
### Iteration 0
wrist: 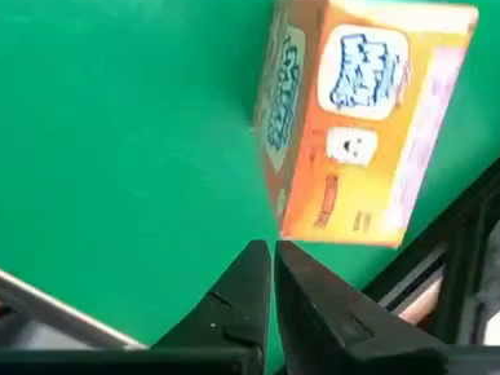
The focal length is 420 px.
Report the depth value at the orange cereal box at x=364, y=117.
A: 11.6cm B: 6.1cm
A
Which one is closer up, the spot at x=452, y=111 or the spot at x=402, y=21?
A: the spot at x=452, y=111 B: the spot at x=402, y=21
B
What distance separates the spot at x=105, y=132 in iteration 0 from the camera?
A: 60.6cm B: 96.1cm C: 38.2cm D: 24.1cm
D

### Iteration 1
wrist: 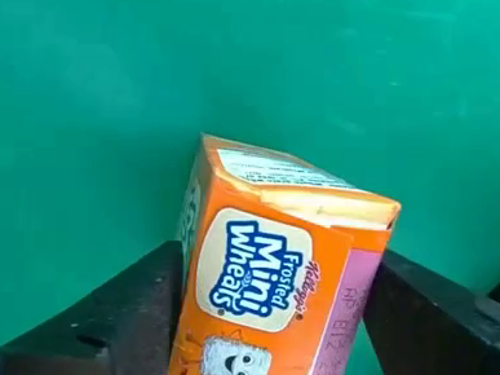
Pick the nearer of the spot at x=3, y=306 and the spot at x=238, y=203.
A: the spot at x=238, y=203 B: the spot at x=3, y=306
A
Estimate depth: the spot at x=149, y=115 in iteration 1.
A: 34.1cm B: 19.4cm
B
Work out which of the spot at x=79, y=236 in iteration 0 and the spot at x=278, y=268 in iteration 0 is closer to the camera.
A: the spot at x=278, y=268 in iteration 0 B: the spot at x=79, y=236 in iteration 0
A

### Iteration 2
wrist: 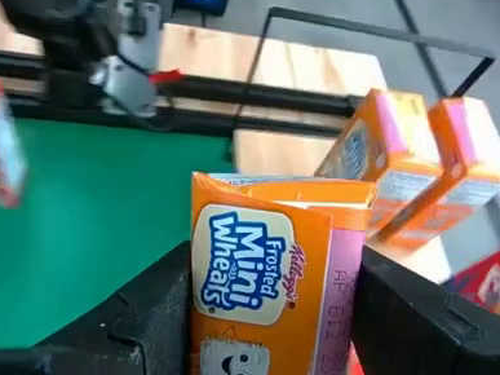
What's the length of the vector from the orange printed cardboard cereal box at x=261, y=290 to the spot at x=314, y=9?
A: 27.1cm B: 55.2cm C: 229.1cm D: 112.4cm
C
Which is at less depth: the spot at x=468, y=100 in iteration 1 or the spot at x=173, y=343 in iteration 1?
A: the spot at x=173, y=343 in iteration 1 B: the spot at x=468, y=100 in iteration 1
A
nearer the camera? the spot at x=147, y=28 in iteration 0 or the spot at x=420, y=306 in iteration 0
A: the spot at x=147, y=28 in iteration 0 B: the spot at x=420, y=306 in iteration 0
A
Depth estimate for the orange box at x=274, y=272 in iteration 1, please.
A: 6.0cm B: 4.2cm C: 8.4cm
C
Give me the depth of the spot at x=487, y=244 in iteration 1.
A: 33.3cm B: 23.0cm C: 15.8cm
B
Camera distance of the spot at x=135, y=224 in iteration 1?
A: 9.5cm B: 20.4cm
B
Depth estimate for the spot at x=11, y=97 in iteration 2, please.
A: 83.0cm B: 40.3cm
B
